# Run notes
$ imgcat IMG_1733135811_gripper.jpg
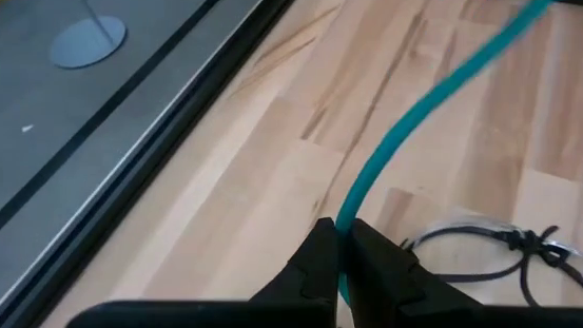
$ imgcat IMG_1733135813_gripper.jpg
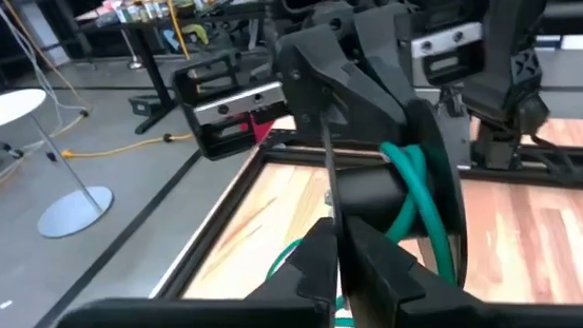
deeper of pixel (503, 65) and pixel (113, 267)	pixel (113, 267)
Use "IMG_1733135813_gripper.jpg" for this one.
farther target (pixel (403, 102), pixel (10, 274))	pixel (10, 274)
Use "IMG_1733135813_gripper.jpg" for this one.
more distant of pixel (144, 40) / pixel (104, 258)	pixel (144, 40)
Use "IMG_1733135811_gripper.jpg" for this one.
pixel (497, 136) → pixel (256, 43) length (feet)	0.8
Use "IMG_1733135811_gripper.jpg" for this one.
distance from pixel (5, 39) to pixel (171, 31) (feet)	3.3
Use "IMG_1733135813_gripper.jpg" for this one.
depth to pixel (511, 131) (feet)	1.4
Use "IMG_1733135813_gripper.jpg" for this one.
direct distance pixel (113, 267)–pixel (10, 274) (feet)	1.8
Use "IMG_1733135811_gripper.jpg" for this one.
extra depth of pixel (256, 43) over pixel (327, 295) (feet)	1.0
